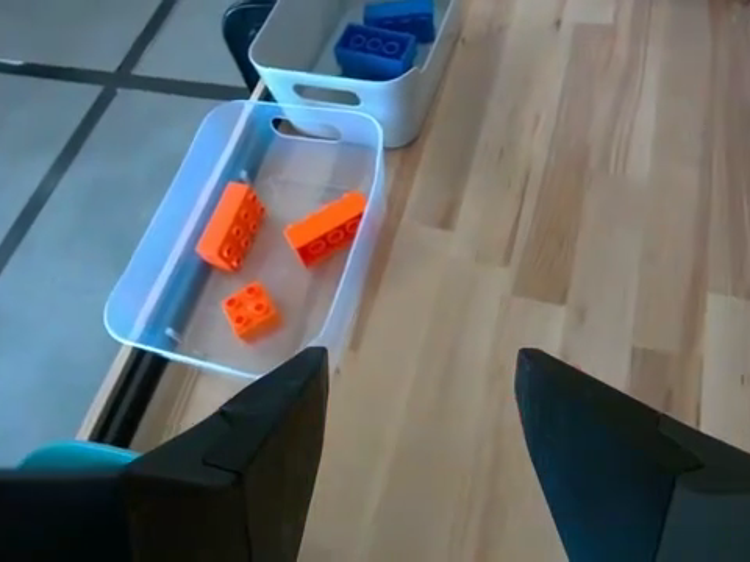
- If y grows downward from the top of the photo, does the orange brick near [236, 217] have a smaller y than the blue block near [375, 52]?
[A] yes [B] no
- B
- With x increasing rightward in the image, would sorting the list [the orange brick near [236, 217], the blue block near [375, 52]] by ascending x leave it unchanged?
[A] yes [B] no
- A
- Which one, the orange brick near [236, 217] or the blue block near [375, 52], is not the leftmost of the two?
[A] the orange brick [B] the blue block
- B
